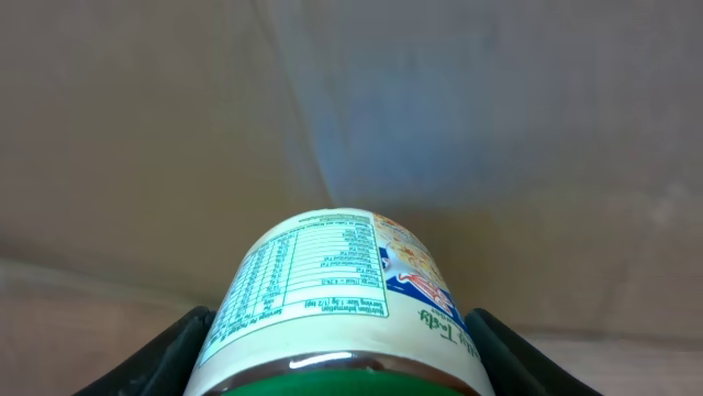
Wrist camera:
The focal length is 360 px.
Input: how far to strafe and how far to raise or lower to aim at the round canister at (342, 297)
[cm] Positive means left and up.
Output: (+0.1, +2.4)
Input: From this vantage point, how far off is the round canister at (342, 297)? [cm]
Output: 7.0
